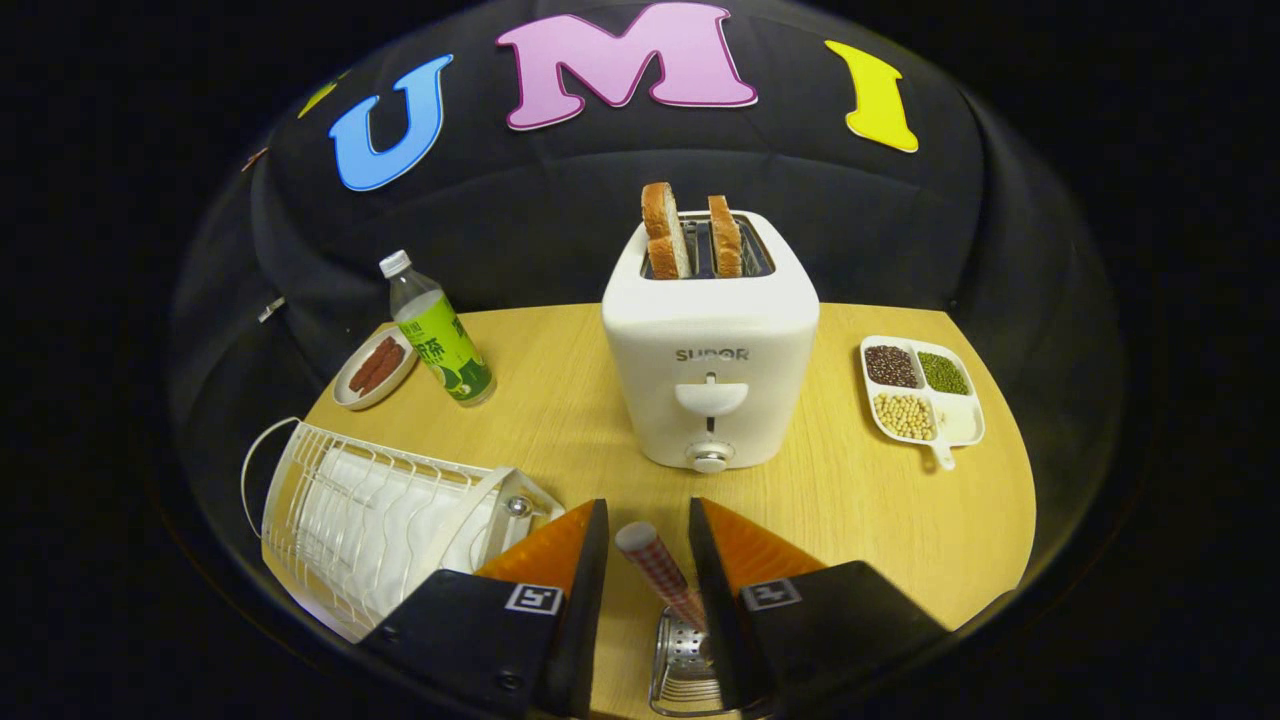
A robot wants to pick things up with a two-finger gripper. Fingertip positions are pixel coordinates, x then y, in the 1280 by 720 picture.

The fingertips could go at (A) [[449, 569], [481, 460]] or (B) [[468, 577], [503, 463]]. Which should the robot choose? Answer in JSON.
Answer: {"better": "B", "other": "slips"}

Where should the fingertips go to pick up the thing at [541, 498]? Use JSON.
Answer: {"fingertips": [[472, 578], [508, 464]]}

